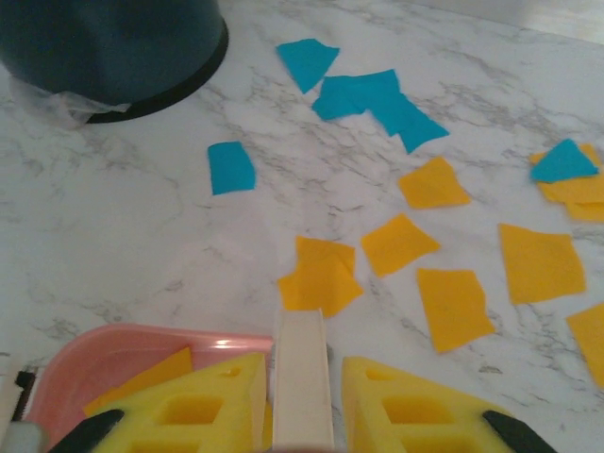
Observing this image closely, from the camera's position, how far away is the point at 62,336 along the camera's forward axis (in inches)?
10.16

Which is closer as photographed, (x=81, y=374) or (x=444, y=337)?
(x=81, y=374)

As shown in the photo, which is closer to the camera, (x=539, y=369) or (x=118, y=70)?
(x=539, y=369)

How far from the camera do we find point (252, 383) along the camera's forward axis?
0.074 meters

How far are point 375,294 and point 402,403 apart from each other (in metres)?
0.202

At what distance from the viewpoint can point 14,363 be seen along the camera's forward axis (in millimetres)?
249

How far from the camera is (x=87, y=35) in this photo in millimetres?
291

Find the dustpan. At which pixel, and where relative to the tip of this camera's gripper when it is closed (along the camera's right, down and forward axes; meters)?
[105,354], offset (-0.125, 0.043, 0.140)

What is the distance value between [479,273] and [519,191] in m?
0.090

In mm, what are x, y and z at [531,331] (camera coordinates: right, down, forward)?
(158, 70, 252)

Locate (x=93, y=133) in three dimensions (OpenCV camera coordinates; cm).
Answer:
(-20.0, -9.2, 35.4)

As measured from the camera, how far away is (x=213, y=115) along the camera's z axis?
0.363 metres

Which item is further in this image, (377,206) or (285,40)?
(285,40)

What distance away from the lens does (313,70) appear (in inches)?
15.45

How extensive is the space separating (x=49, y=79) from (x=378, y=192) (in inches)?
11.97

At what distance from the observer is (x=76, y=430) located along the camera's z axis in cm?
5.8

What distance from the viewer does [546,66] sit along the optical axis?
38.8cm

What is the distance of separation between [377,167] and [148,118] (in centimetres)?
22.6

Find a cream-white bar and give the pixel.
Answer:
(302, 369)
